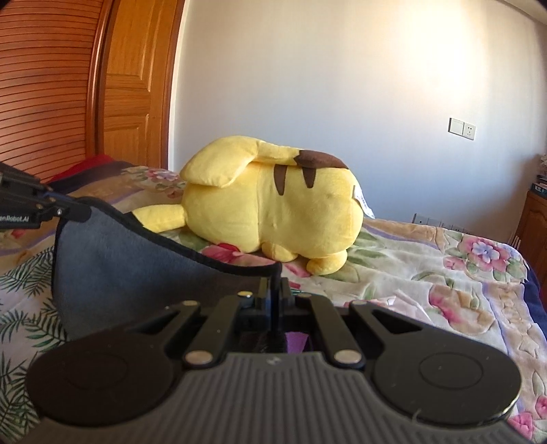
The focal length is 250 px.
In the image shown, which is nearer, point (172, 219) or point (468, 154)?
point (172, 219)

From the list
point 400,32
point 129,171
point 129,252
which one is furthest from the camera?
point 400,32

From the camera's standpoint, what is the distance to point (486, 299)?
0.389 metres

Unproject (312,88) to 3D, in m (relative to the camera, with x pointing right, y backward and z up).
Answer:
(0.218, -1.292, 0.781)

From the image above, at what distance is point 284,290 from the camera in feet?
0.363

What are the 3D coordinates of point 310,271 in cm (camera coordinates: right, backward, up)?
(6.8, -48.1, -9.0)

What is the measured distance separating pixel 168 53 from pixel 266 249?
5.706ft

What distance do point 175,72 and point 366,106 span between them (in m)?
1.353

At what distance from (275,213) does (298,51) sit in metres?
1.263

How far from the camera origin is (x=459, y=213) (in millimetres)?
1193

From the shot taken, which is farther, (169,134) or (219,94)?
(169,134)

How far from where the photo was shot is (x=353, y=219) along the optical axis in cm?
43.8

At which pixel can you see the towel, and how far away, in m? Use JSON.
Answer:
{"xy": [130, 273], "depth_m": 0.182}

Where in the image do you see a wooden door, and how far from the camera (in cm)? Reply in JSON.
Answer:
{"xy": [133, 85], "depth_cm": 125.5}

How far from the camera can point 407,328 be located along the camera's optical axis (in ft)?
0.220

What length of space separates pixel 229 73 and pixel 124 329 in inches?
67.46

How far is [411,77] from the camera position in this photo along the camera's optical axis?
1.065 m

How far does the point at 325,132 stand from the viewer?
1.361 m

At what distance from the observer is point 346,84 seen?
1.218 m
